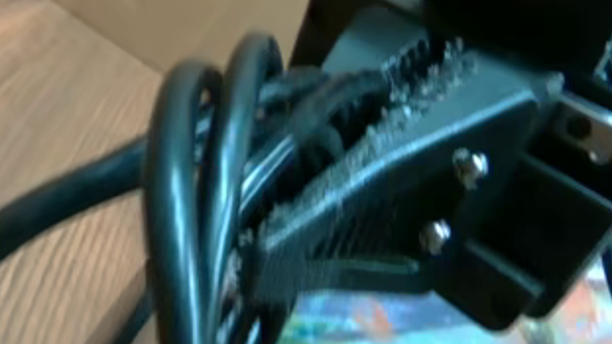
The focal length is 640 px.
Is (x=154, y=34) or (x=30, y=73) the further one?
(x=154, y=34)

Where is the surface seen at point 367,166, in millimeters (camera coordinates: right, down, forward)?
(12, -1, 135)

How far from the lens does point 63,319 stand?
51.4 centimetres

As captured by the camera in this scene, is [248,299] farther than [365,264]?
No

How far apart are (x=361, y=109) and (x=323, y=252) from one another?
34mm

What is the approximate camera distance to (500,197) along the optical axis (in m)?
0.177

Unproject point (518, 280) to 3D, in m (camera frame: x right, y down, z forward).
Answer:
(0.054, 0.028, 0.176)

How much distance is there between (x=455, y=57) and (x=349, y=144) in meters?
0.041

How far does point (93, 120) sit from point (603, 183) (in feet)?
2.066

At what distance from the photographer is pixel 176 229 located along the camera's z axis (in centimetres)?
7.6

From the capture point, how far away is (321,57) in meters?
0.190

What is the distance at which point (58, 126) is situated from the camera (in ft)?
2.170

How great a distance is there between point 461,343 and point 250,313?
110.3 centimetres

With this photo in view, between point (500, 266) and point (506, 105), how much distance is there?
4.9 centimetres

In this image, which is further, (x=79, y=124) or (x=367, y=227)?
(x=79, y=124)

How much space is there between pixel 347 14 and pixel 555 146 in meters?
0.064

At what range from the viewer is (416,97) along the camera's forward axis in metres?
0.153

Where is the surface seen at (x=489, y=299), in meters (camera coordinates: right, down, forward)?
(0.048, 0.034, 0.180)

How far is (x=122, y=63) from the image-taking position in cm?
82.7

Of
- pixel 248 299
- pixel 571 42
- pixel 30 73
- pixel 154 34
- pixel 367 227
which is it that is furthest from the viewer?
pixel 154 34

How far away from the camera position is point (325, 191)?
127 mm

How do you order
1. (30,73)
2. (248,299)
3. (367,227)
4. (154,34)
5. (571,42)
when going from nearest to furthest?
(248,299)
(367,227)
(571,42)
(30,73)
(154,34)

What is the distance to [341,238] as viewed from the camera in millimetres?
140
